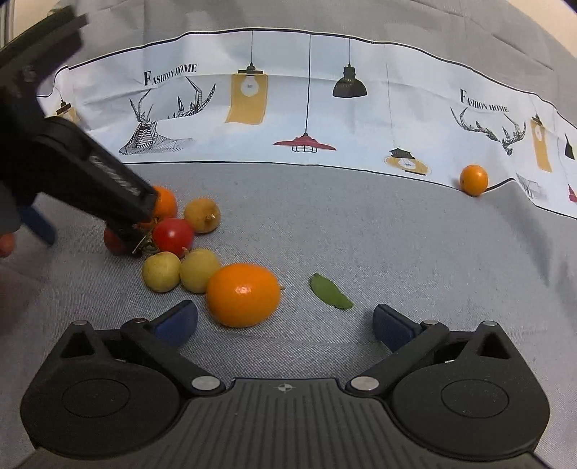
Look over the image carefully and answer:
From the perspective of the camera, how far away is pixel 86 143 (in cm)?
10.1

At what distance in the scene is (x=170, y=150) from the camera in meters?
0.327

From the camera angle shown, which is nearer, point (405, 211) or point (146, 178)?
point (405, 211)

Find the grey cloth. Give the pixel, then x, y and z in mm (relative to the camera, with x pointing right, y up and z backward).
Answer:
[361,235], at (58, 5, -207)

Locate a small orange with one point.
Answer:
(473, 179)

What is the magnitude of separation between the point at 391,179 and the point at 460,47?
40.1cm

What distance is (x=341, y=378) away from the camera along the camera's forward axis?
120 mm

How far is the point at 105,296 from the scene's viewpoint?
0.492ft

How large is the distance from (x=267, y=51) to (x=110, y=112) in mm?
322

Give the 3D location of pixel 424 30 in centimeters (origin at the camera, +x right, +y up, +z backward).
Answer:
(26.4, 40.5, -34.5)

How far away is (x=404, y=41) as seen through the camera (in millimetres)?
358

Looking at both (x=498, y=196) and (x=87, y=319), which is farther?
(x=498, y=196)

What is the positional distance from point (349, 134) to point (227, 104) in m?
0.206

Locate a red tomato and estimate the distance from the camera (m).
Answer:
[172, 236], 0.173 m

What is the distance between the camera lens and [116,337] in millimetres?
77

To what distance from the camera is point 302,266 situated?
0.591ft

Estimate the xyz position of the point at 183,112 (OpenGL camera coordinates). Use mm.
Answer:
(-174, 219, -397)

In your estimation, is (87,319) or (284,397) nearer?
(284,397)

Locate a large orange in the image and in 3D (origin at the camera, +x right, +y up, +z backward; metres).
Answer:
(243,294), at (-0.021, -0.027, -0.133)

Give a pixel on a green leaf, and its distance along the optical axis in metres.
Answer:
[330, 291], 0.164 metres

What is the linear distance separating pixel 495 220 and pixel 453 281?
0.136 metres

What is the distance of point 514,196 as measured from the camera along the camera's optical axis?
0.246m
